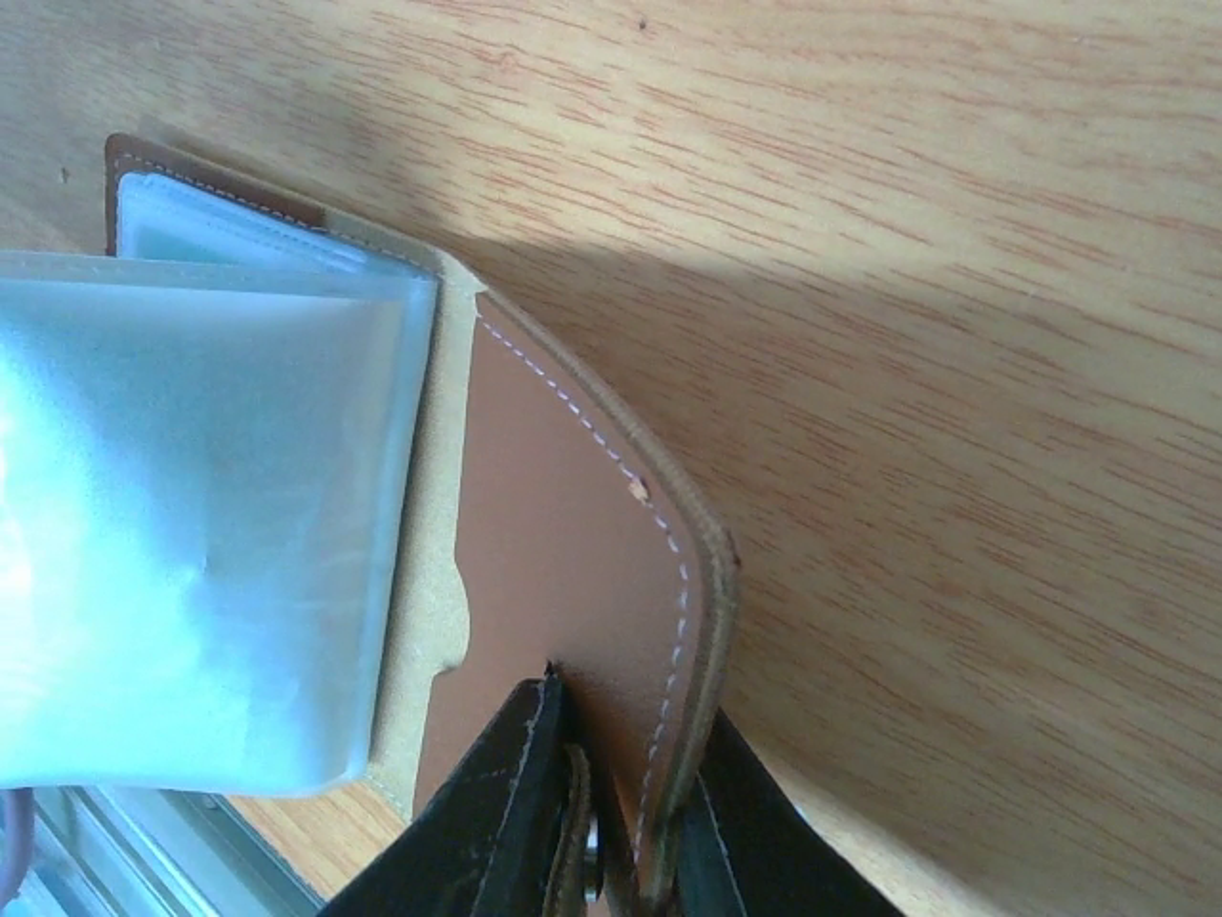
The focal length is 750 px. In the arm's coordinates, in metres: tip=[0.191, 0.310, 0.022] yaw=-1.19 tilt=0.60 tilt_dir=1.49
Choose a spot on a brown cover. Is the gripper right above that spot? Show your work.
Brown cover: at (596, 558)
Going straight down, the gripper lands at: (610, 719)
Error right in the picture: about 0.000 m
Error up in the picture: about 0.022 m
Picture right, in the arm's axes = (cos(yaw), sin(yaw)) = (cos(-1.19), sin(-1.19)) = (0.372, -0.928)
Picture up, in the arm's axes = (-sin(yaw), cos(yaw)) = (0.928, 0.372)
Move = error right * picture right + error up * picture up = 0.000 * (0.372, -0.928) + 0.022 * (0.928, 0.372) = (0.020, 0.008) m
Target = tip + move = (0.191, 0.310) + (0.020, 0.008) = (0.211, 0.318) m
Distance to move = sqrt(0.020^2 + 0.008^2) = 0.022 m
Lined up (within 0.02 m)? 0.022 >= 0.02, so no
